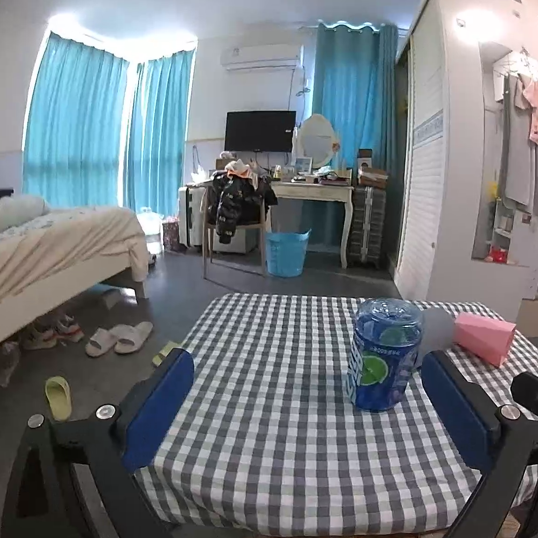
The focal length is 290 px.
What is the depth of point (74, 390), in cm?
77.2
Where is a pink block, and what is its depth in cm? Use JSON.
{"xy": [488, 338], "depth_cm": 34.7}
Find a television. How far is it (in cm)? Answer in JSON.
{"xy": [251, 131], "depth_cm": 264.6}
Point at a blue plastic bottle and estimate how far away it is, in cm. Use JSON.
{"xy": [387, 327], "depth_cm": 25.2}
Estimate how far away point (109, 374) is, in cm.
92.0
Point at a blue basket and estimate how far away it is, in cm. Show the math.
Position in the image: (285, 248)
Endpoints: (266, 253), (305, 253)
Span in pixels = 305 - 266 = 39 px
Real span ≈ 30.2 cm
Distance from the camera = focal length * real span / span in pixels = 290 * 30.2 / 39 = 224.6 cm
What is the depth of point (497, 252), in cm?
124.5
